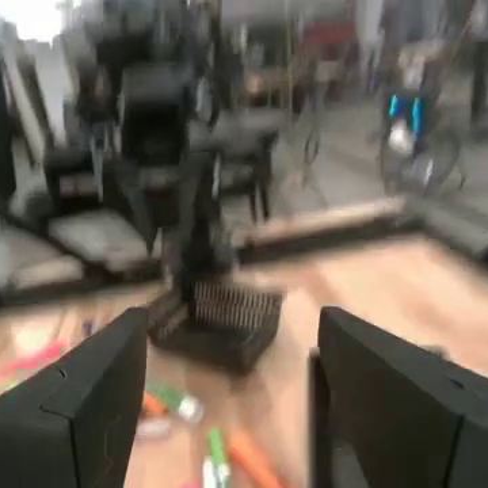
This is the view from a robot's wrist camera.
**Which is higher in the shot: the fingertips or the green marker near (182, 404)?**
the fingertips

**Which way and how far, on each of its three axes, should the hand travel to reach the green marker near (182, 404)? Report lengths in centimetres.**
left: 2.0 cm; down: 23.6 cm; forward: 24.9 cm

